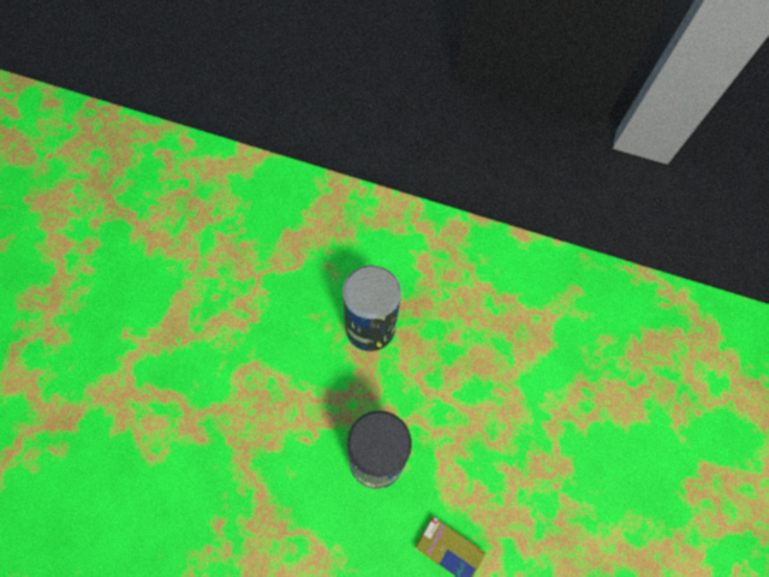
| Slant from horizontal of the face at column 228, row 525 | 0 deg |
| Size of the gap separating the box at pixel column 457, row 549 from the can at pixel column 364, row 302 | 20.8 cm |
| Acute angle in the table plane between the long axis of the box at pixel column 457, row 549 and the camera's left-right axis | 33 deg |
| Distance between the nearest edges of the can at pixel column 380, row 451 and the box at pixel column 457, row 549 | 5.7 cm |
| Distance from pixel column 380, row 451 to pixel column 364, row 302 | 16.2 cm |
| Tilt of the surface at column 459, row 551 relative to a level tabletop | 0 deg |
